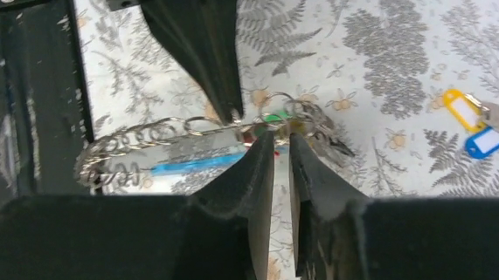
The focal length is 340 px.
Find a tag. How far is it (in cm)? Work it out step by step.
Position in the image: (484, 142)
Edges: (481, 132), (492, 151)
Size in the image = √((492 − 481)² + (151 − 132)²) = 22 px
Physical size ≈ 2.0 cm
Distance from the camera = focal length × physical size / size in the image = 340 × 2.0 / 22 = 30.9 cm
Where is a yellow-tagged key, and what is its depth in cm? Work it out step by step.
Position in the image: (457, 103)
Edges: (445, 91), (482, 128)
Size in the image = √((482 − 445)² + (128 − 91)²) = 52 px
Physical size ≈ 4.9 cm
Distance from the camera = focal length × physical size / size in the image = 340 × 4.9 / 52 = 32.0 cm
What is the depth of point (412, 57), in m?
0.34
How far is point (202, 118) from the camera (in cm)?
30.8
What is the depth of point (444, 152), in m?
0.32
